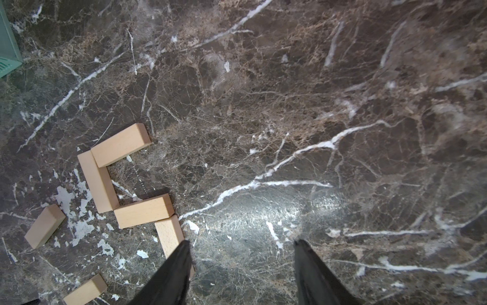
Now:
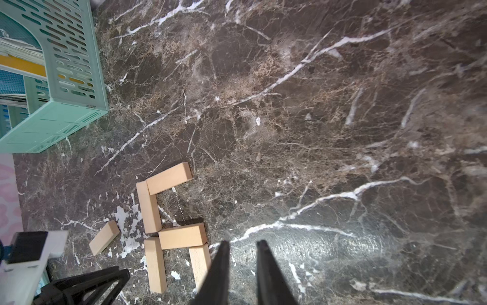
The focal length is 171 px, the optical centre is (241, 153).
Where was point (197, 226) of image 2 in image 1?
[161, 198]
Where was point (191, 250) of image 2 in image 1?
[158, 224]
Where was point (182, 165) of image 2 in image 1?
[136, 127]
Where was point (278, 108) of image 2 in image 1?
[251, 50]
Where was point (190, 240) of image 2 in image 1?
[155, 214]
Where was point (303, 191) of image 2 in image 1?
[280, 145]
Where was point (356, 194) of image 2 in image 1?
[333, 143]
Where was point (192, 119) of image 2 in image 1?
[144, 68]
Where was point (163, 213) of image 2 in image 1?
[119, 188]
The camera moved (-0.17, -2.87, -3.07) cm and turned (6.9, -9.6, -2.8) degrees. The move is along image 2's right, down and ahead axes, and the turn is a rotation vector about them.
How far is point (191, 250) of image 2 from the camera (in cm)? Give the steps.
Same point in image 1: (158, 224)
Lens distortion: small, but non-square pixels can throw off triangulation
Estimated depth: about 28.0 cm
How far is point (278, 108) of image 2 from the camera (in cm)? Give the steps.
Same point in image 1: (251, 50)
Lens distortion: small, but non-square pixels can throw off triangulation
Estimated depth: about 23.6 cm
